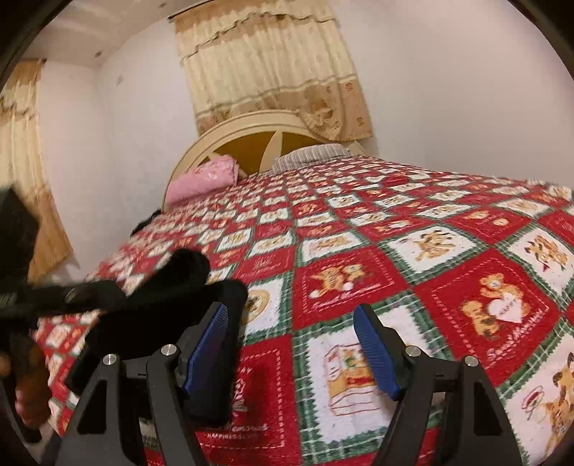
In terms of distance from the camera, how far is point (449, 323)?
4.01 inches

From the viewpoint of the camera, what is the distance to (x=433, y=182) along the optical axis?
0.49 meters

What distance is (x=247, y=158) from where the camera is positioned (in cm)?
172.9

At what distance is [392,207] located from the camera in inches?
15.87

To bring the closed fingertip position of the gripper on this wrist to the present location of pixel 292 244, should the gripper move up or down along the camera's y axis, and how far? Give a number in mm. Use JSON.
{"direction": "up", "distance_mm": 40}

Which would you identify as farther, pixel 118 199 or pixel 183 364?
pixel 118 199

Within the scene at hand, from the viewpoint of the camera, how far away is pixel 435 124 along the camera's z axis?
141.5cm

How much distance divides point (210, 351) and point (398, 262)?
0.532ft

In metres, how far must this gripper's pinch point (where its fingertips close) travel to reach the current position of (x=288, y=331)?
0.04

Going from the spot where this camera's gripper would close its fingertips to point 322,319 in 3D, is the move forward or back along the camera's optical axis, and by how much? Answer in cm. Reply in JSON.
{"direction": "forward", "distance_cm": 2.4}

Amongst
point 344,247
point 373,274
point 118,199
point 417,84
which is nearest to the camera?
point 373,274

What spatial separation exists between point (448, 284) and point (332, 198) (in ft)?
1.57

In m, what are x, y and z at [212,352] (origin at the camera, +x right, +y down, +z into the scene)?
(-0.034, 0.048, 0.088)

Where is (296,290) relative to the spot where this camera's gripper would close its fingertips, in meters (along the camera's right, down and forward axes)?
(0.006, 0.004, 0.069)

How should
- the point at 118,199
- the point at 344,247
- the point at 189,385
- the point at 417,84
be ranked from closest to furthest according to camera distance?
the point at 189,385
the point at 344,247
the point at 417,84
the point at 118,199

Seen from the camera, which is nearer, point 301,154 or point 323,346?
point 323,346

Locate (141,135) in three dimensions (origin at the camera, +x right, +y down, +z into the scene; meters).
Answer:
(-1.447, -1.095, 1.618)

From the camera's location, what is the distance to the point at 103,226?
5.020 ft

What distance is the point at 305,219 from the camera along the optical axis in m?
0.49

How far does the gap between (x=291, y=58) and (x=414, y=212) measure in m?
1.92

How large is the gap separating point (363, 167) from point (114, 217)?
7.322ft

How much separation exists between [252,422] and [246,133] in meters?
1.89

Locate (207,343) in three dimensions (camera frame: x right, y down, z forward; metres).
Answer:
(-0.035, 0.042, 0.085)

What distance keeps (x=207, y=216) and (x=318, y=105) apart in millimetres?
1409

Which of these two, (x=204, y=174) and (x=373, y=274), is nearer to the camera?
(x=373, y=274)

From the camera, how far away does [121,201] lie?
1812mm

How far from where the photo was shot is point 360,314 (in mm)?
107
